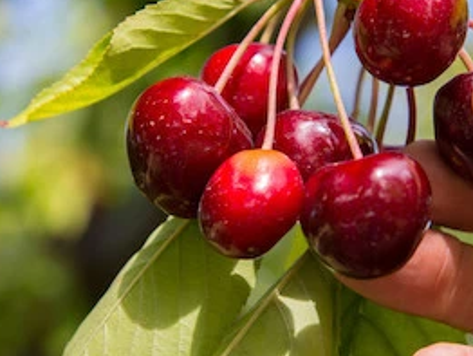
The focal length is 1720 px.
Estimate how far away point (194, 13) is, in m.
0.30
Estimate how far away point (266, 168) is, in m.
0.29
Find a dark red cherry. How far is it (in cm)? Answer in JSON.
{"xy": [181, 141], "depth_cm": 29.8}
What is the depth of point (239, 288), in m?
0.31
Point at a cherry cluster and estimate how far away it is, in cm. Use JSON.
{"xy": [315, 154], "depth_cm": 30.7}
